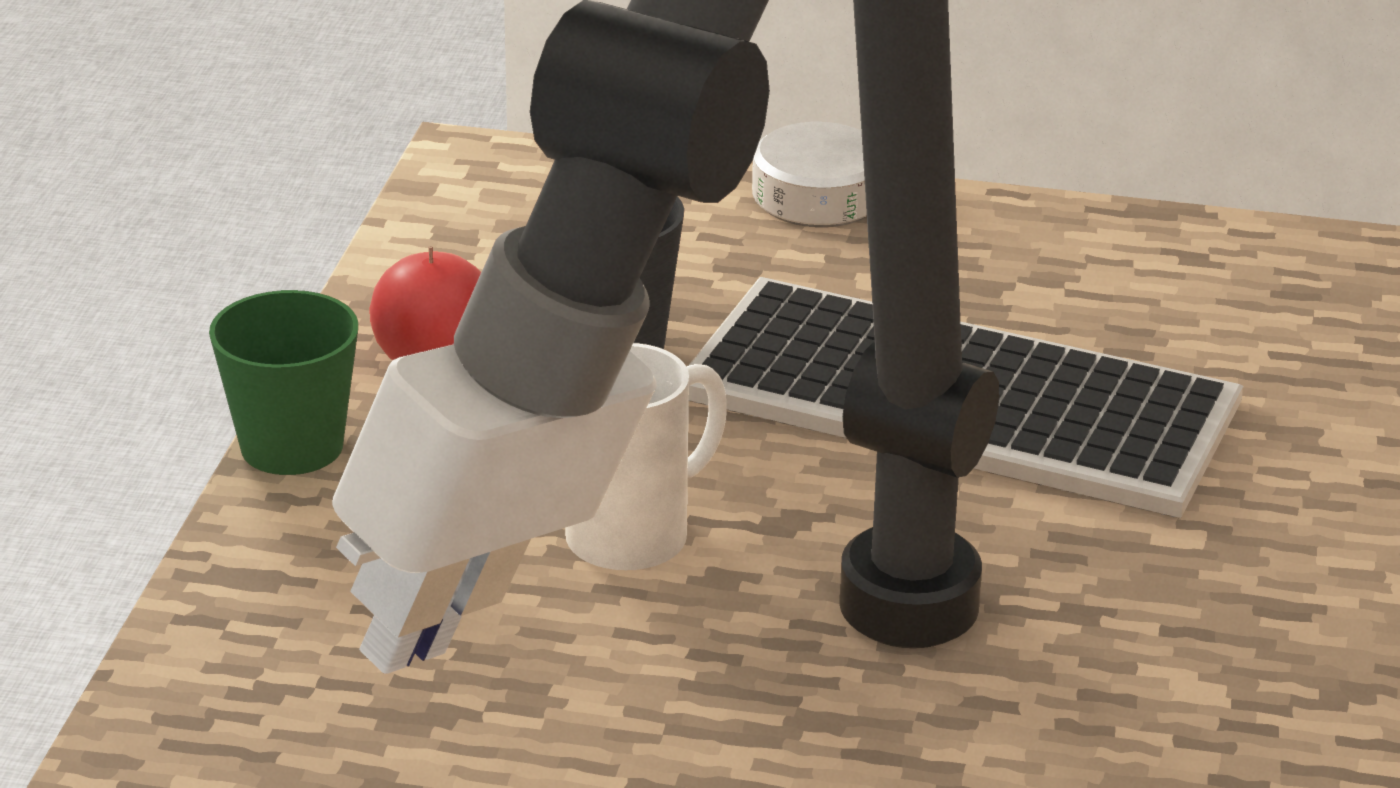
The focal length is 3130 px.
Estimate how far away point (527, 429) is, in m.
1.08
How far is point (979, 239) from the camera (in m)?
1.97
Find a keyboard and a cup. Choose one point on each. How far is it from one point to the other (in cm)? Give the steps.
Keyboard: pixel (1043, 405), depth ≈ 177.6 cm
Cup: pixel (287, 377), depth ≈ 168.9 cm
Gap across the image ≈ 41.8 cm
Depth gap = 177.6 - 168.9 = 8.7 cm
Total distance = sqrt(gap across the image^2 + depth gap^2) = sqrt(41.8^2 + 8.7^2) = 42.7 cm
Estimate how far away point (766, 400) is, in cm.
178.3
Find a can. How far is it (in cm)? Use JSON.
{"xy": [811, 174], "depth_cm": 196.5}
